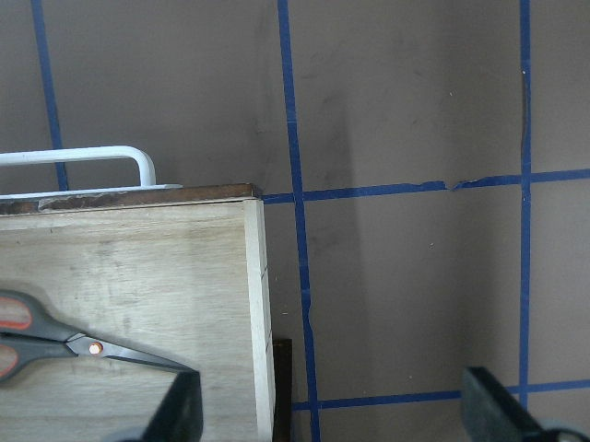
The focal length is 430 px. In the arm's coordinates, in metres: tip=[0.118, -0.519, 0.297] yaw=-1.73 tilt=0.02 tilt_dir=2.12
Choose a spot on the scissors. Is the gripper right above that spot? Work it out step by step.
Scissors: pixel (31, 336)
Where the gripper would land: (312, 246)
Error right in the image ≈ -0.231 m
Error up in the image ≈ -0.050 m
Image right, in the arm's axes = (cos(yaw), sin(yaw)) = (cos(-1.73), sin(-1.73)) = (-0.159, -0.987)
Image up, in the arm's axes = (-sin(yaw), cos(yaw)) = (0.987, -0.159)
Move = error right × image right + error up × image up = -0.231 × (-0.159, -0.987) + (-0.050) × (0.987, -0.159) = (-0.013, 0.236) m
New position = tip + move = (0.118, -0.519) + (-0.013, 0.236) = (0.105, -0.283) m
Distance to move = √((-0.013)² + 0.236²) = 0.236 m
Lined up (within 0.02 m)? 0.236 ≥ 0.02, so no
